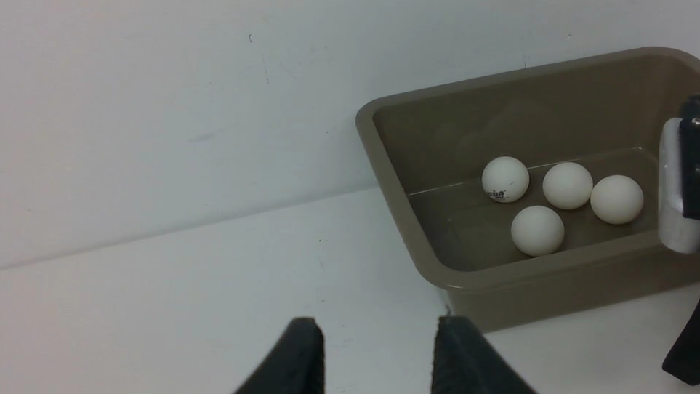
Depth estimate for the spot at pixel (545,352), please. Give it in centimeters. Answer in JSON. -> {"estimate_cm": 45.3}
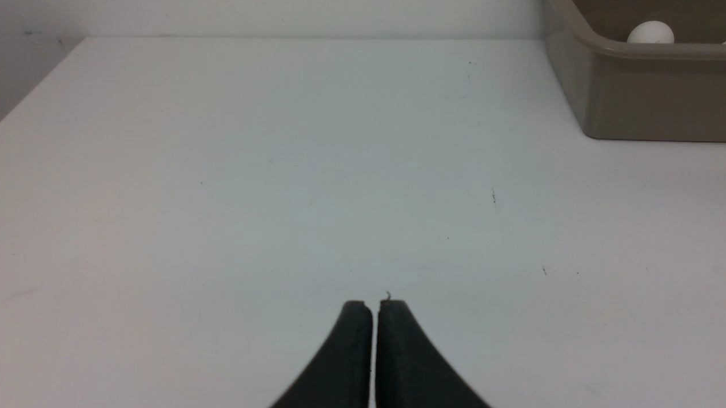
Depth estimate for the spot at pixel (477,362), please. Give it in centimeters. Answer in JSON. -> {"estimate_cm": 25.8}
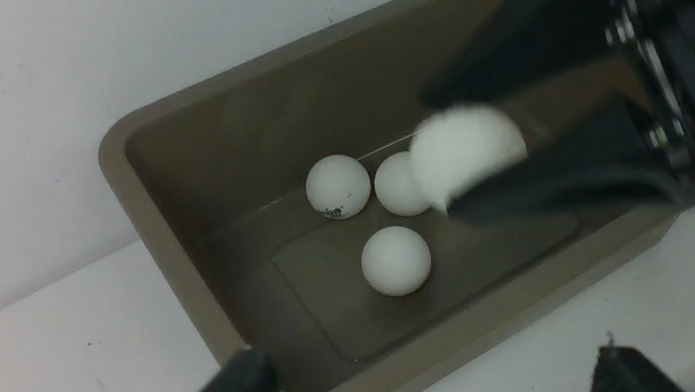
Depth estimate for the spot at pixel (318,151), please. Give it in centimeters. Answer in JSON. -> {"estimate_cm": 56.9}
